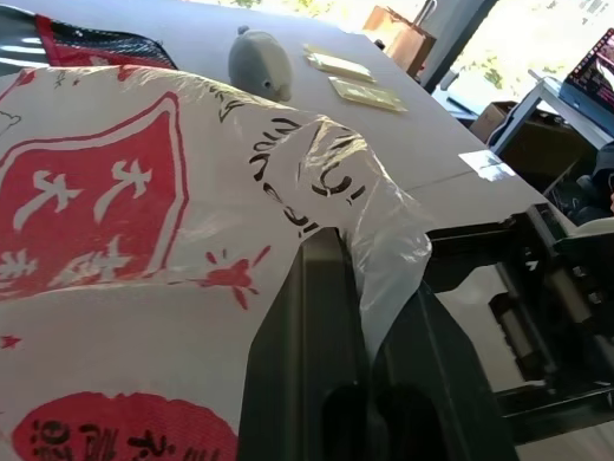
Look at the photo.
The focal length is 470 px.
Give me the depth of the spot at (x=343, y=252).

roughly 79 millimeters

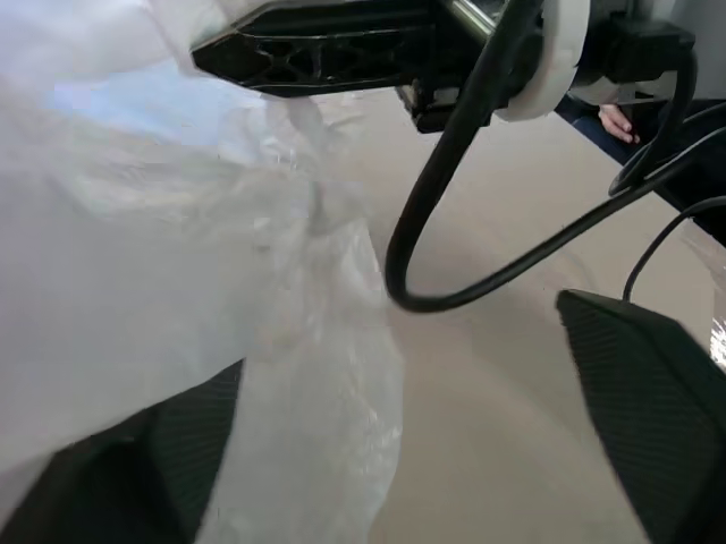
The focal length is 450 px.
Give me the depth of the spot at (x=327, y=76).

roughly 127 millimeters

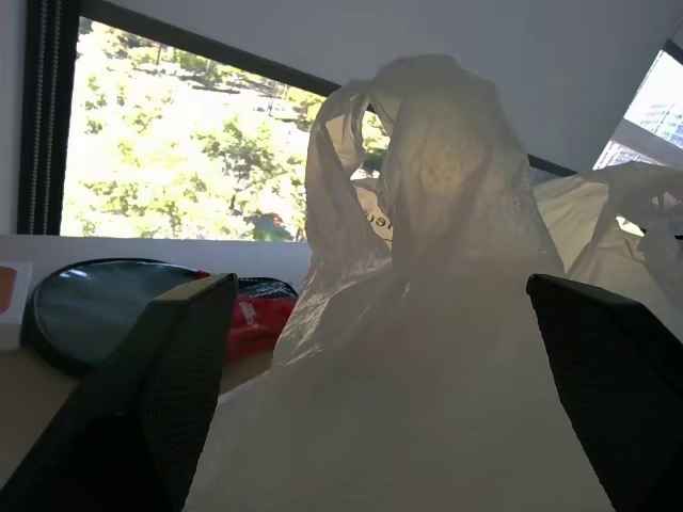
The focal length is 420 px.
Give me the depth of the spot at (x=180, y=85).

roughly 763 millimeters

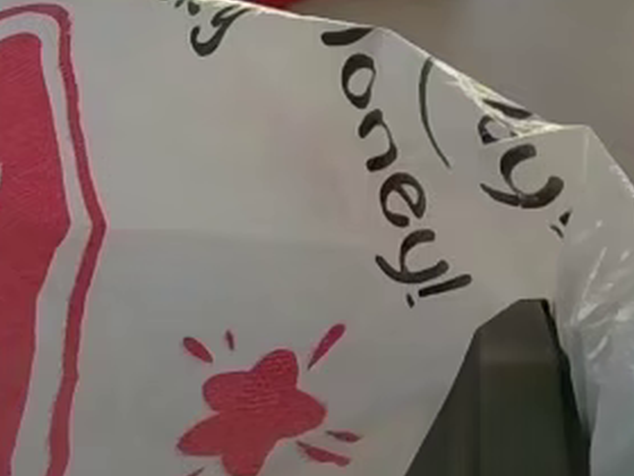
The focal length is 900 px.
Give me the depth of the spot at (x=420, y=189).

roughly 110 millimeters

